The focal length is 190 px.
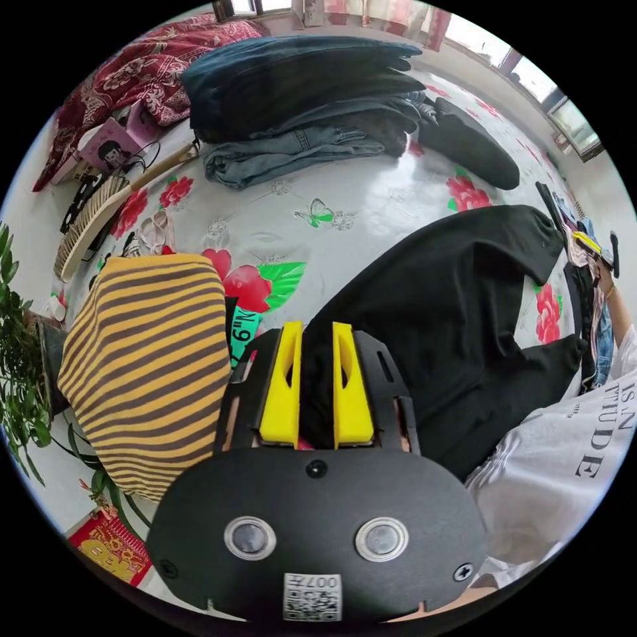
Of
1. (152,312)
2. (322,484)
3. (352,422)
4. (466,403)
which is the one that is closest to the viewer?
(322,484)

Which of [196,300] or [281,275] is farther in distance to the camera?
[281,275]

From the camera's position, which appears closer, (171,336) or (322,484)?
(322,484)

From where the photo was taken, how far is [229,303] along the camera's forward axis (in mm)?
203

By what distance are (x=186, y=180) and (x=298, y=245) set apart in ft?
0.966

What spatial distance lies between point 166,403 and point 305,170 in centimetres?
36.9

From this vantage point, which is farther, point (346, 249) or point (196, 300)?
point (346, 249)

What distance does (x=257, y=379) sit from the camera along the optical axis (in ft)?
0.262

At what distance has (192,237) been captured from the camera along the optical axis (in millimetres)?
243

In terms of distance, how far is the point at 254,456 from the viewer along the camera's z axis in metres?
0.047

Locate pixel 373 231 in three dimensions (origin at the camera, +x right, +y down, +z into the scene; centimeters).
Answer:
(8.0, -13.7, 25.2)

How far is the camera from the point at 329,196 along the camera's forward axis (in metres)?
0.252

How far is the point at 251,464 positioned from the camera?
0.045 metres

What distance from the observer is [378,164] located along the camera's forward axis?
0.256 m

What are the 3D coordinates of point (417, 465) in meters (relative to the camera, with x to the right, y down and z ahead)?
(0.031, 0.046, 0.045)

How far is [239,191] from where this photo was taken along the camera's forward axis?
0.812ft

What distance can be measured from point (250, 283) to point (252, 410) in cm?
21.0

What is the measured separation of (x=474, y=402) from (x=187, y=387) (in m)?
0.392

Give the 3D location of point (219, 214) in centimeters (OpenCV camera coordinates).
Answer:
(-16.4, -17.7, 24.5)

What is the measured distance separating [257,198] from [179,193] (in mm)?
183

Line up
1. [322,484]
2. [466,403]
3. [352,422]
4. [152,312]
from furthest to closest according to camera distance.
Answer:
[466,403]
[152,312]
[352,422]
[322,484]

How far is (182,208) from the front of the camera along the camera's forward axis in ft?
0.802

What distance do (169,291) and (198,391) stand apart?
96 millimetres
